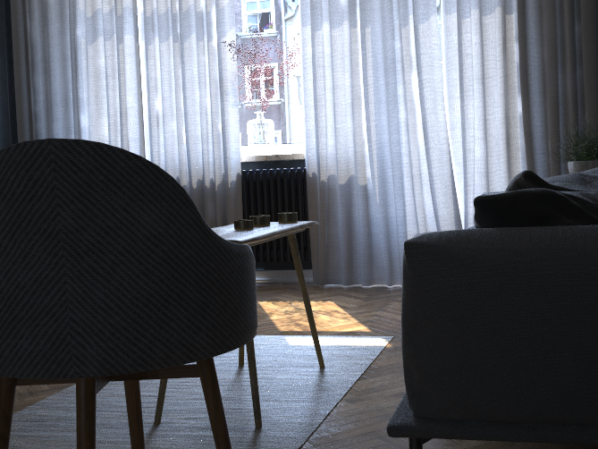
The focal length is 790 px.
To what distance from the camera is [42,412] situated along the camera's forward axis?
8.48 feet

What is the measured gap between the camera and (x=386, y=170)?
4.80 m

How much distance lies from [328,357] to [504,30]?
7.93ft

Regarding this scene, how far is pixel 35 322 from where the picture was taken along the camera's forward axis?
155 centimetres

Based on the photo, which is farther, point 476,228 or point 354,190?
point 354,190

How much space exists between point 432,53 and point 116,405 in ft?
9.60

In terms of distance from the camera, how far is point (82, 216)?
1507mm

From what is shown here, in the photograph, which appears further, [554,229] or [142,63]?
[142,63]

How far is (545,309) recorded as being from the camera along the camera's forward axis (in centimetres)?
144

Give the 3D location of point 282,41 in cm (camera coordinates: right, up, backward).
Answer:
(-12, 124, -535)

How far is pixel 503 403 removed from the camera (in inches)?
58.8

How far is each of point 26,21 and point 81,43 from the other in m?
0.43

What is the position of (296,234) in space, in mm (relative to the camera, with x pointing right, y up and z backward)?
(-15, -64, -5043)

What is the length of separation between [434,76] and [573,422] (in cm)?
343

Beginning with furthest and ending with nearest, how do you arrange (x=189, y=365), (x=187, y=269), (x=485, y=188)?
(x=485, y=188)
(x=189, y=365)
(x=187, y=269)

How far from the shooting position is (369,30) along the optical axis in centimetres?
473

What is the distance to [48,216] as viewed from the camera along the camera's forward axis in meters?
1.51

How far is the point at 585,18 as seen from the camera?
14.3ft

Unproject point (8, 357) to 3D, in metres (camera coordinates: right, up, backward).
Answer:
(-0.56, -0.25, -1.58)

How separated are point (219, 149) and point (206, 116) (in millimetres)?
228

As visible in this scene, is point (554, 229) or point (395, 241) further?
point (395, 241)

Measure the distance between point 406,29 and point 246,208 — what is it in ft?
4.97

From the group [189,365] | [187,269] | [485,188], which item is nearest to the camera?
[187,269]
